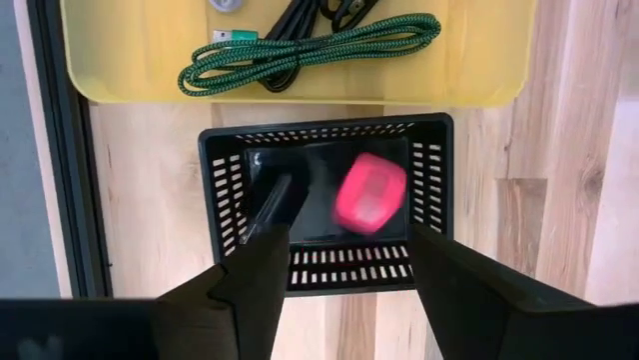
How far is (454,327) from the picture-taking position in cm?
7.7

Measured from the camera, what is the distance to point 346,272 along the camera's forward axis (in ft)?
0.76

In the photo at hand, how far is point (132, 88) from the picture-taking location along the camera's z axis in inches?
8.12

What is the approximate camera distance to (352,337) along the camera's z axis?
27.9cm

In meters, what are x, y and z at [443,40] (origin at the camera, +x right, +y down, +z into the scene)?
(0.088, -0.103, 0.233)

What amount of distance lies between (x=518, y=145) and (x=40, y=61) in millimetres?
354

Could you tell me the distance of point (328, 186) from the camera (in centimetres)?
25.2

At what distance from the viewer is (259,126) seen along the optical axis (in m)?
0.19

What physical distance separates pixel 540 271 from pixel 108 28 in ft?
1.19

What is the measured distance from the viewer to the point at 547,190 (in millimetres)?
254

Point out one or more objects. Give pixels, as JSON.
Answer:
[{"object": "green braided cable", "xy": [300, 55]}]

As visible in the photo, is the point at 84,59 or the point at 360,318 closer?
the point at 84,59

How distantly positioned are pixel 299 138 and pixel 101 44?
131 mm

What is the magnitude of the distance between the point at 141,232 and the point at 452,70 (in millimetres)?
274

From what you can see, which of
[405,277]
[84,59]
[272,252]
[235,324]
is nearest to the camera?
[235,324]

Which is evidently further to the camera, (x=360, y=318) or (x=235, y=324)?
(x=360, y=318)

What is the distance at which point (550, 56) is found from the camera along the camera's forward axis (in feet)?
0.77

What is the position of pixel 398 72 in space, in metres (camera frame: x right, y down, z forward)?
(0.057, -0.081, 0.237)
